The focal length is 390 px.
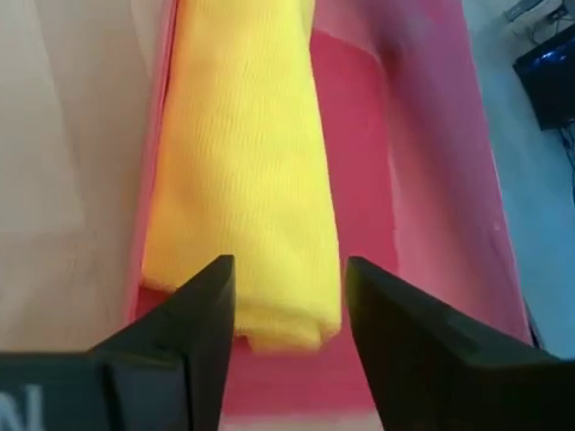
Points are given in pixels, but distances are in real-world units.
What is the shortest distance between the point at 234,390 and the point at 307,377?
40mm

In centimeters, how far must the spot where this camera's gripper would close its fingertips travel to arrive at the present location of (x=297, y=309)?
4.7

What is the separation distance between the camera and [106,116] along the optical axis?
0.182 metres

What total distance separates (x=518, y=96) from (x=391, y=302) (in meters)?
2.702

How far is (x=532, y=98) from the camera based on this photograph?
2423 millimetres

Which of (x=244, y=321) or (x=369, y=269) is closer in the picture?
(x=369, y=269)

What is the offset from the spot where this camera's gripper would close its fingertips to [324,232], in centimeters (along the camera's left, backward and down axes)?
(-1.3, -5.8, -1.1)

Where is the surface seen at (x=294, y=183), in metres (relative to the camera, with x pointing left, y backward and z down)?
(-0.002, -0.169, -0.014)

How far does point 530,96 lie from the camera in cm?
241.9

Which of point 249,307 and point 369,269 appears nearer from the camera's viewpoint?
point 369,269

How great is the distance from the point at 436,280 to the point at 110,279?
0.204m

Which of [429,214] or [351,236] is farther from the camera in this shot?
[429,214]

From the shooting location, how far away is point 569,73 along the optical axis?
2296 millimetres

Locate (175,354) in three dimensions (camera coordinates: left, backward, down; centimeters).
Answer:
(1.7, -5.9, 2.2)

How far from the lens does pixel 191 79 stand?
0.175 m

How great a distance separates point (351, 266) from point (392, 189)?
0.179 meters

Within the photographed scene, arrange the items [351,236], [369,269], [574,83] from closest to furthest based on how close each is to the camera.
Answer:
[369,269]
[351,236]
[574,83]

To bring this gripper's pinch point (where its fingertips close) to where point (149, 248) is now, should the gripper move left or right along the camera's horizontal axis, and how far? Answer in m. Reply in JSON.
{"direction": "left", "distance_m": 0.060}

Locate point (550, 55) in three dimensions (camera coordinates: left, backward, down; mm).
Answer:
(-1515, -2350, -926)

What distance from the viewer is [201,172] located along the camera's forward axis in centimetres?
16.0

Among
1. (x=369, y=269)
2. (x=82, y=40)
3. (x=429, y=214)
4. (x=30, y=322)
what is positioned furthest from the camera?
(x=429, y=214)

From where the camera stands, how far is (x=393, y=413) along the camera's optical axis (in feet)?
0.262

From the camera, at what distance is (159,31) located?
0.211 m

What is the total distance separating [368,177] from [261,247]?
131 millimetres

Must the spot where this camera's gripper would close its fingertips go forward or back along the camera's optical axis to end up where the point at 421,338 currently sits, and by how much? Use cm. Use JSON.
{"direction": "back", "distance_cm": 4.1}

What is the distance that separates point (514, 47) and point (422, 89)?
272.9 centimetres

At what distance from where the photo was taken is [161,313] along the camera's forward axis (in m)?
0.070
